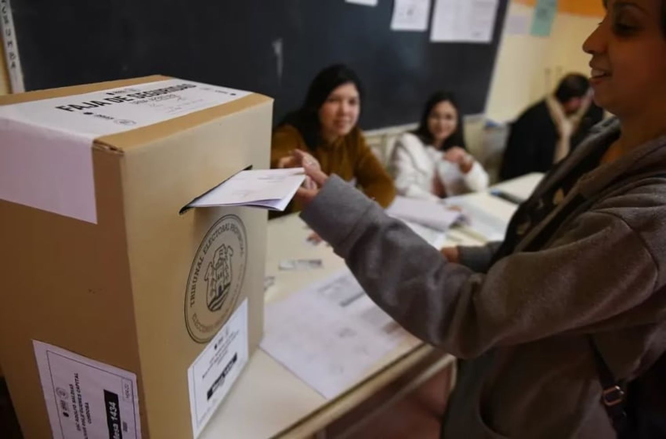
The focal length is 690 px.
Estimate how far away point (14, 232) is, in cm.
116.8
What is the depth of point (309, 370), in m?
1.63
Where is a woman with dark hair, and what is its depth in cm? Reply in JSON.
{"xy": [333, 135], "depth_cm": 285.2}
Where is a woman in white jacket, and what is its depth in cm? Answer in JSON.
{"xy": [435, 155], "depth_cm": 362.3}
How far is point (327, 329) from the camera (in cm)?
178.4
